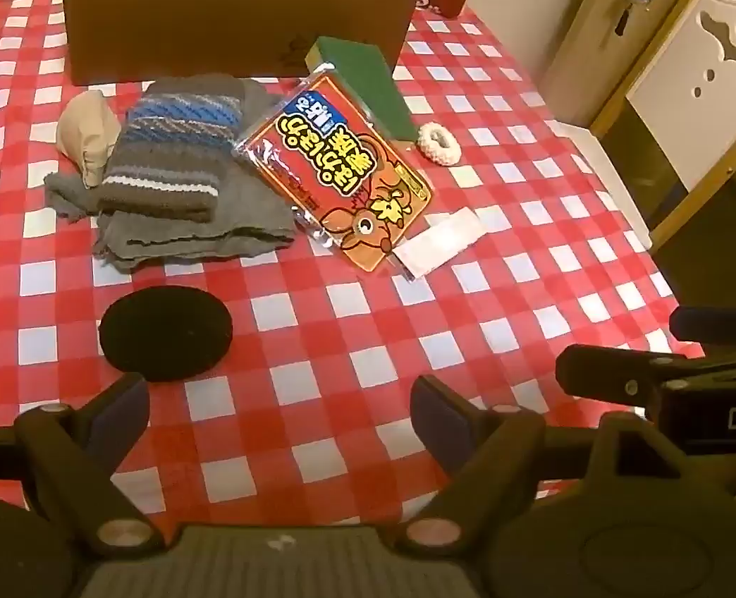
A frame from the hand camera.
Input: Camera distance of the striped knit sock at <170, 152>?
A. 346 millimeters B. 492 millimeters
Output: A
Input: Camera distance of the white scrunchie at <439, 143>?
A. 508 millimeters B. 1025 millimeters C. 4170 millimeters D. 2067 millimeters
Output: A
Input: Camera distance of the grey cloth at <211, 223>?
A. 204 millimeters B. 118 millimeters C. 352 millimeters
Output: C
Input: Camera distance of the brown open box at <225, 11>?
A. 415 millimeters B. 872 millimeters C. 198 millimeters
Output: A
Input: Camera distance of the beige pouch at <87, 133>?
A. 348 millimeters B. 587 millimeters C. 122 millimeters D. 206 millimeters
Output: A
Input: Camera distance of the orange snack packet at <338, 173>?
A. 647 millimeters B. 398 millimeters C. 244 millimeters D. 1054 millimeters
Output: B
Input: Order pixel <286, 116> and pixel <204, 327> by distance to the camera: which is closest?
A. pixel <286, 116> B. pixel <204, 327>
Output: B
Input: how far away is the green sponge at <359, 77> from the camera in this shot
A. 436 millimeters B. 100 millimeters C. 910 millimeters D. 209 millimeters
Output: A
